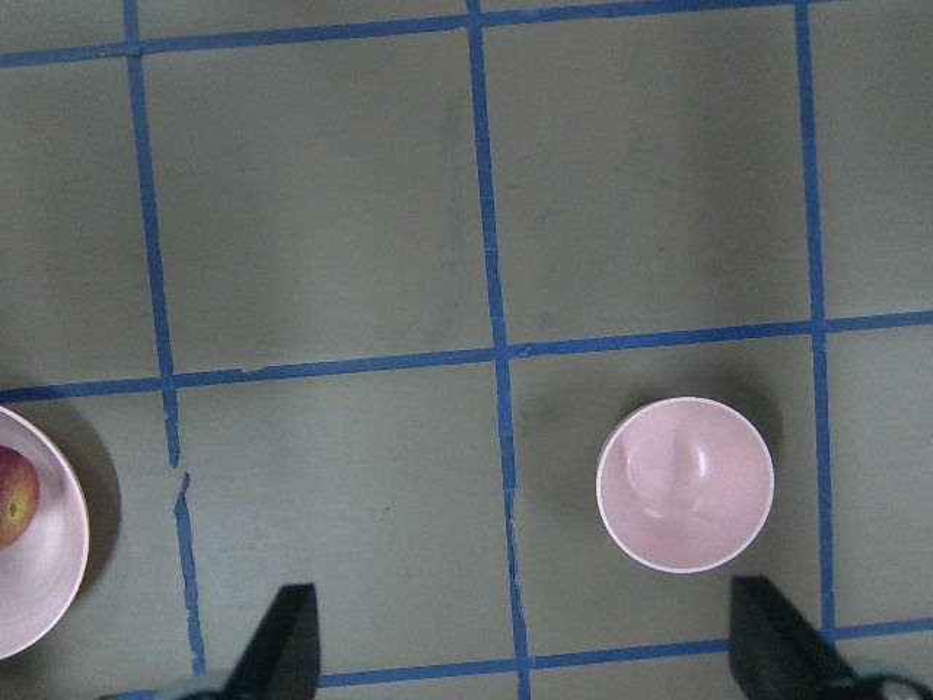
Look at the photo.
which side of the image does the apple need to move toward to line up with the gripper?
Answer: right
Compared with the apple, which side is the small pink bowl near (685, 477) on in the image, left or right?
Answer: right
